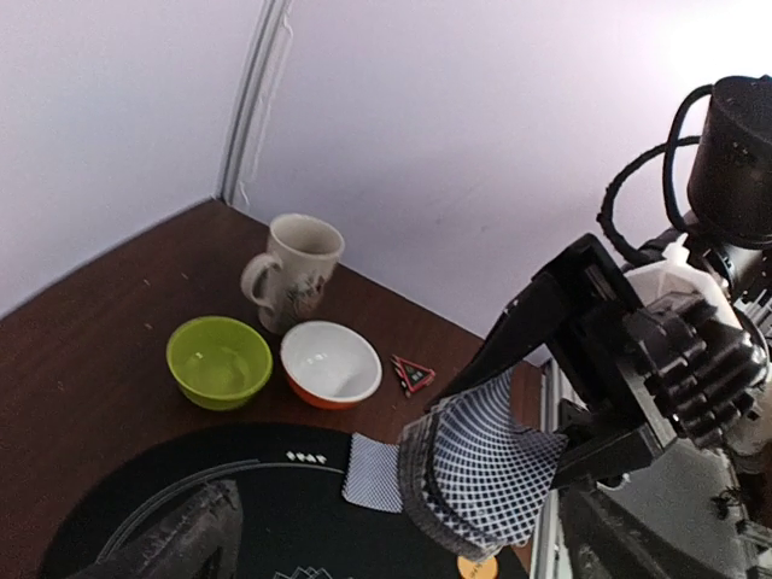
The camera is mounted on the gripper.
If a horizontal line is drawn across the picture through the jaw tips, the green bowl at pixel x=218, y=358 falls above it.
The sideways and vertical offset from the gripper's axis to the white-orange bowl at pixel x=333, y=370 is 8.5 cm left and 19.4 cm down.
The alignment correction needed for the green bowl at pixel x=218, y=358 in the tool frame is 21.1 cm left and 15.4 cm down.
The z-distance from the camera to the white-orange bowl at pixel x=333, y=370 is 48.6 cm.
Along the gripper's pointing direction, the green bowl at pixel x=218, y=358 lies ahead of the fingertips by 29.8 cm.
